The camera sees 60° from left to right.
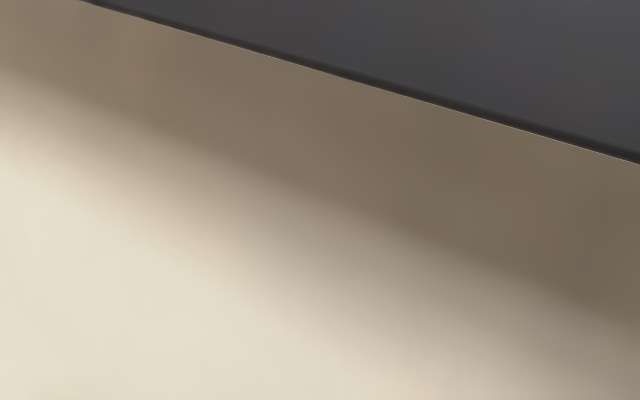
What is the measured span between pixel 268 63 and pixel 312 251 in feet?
0.45

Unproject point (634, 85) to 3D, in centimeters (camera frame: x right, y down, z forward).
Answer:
(5.8, -2.1, 10.4)

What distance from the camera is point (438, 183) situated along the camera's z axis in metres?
0.35

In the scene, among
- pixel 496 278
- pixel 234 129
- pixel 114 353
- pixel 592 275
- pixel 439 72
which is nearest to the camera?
pixel 439 72

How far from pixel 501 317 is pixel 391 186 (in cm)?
10.6

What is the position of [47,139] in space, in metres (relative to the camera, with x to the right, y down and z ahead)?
(-0.267, -0.059, 0.548)

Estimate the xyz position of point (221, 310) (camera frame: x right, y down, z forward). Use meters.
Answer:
(-0.082, 0.092, 0.467)

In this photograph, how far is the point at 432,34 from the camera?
12.1cm

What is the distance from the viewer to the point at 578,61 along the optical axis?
4.24 inches

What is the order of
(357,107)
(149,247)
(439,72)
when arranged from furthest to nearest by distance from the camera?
(149,247), (357,107), (439,72)

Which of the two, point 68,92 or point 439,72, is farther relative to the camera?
point 68,92

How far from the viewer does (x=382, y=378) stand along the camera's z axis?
39.6 cm

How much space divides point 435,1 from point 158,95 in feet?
1.24

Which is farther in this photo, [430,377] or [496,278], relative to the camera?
[430,377]

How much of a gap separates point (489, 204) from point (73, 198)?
40.1 cm

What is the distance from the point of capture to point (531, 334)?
0.34 metres

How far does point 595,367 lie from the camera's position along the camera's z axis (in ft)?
1.05

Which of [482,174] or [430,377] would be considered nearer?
[482,174]

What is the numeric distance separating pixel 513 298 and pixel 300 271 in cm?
15.4

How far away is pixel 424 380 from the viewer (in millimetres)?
379

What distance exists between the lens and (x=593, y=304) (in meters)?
0.31

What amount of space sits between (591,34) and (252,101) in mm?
324

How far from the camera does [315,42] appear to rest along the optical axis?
0.448 feet
